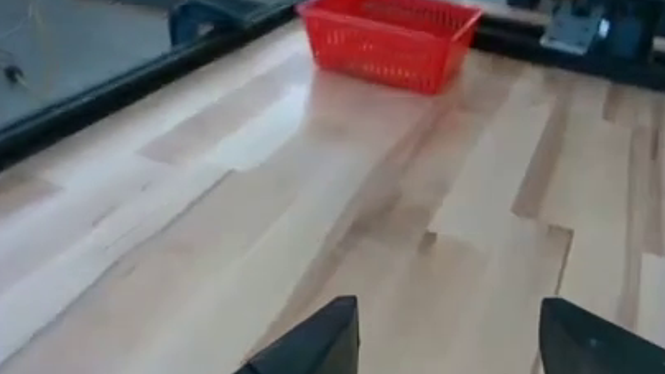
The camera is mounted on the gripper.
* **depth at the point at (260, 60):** 0.540m
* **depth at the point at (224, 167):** 0.387m
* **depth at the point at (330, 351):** 0.078m
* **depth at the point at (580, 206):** 0.349m
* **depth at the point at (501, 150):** 0.411m
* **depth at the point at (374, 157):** 0.400m
